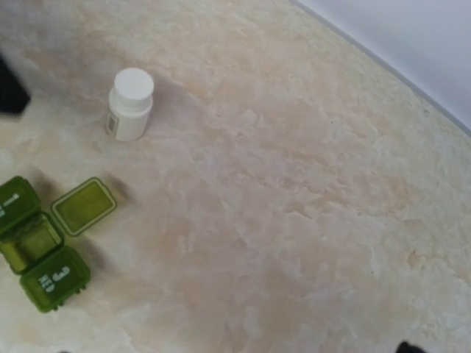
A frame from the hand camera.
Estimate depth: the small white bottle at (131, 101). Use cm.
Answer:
Depth: 25.3 cm.
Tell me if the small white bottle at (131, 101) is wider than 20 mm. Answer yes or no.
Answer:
yes
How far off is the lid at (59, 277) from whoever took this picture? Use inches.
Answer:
8.7 in or so.
